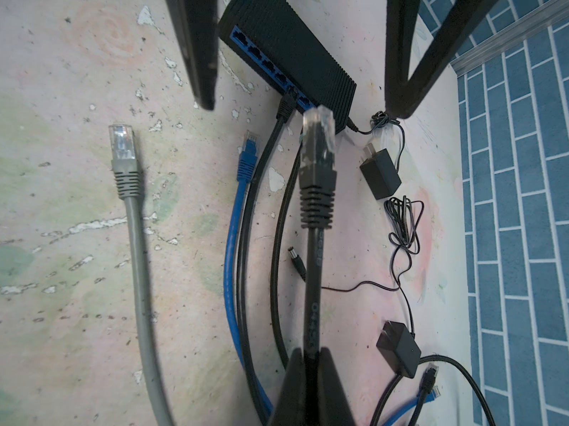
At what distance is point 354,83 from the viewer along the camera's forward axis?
0.280 metres

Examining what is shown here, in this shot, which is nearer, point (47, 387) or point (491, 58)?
point (47, 387)

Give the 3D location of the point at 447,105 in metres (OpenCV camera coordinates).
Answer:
(0.376, -0.231, 0.526)

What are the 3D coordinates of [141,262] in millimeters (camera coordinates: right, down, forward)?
(-88, 30, 159)

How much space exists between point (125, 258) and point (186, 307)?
0.047m

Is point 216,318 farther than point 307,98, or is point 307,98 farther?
point 307,98

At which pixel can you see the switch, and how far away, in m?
(304, 48), 0.242 m

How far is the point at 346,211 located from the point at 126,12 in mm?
241

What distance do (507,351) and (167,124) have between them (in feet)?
1.966

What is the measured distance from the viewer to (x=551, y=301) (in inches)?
14.06

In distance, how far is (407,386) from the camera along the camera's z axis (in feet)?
0.939

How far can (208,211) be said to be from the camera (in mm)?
189

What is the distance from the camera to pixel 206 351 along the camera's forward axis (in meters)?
0.171

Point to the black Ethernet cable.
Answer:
[311,295]

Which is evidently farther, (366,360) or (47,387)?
(366,360)

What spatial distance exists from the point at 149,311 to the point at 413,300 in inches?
12.70

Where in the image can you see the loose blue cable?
[232,239]

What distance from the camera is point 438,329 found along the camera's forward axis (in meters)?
0.352

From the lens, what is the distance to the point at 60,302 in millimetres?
139

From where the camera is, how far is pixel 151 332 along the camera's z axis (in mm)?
157
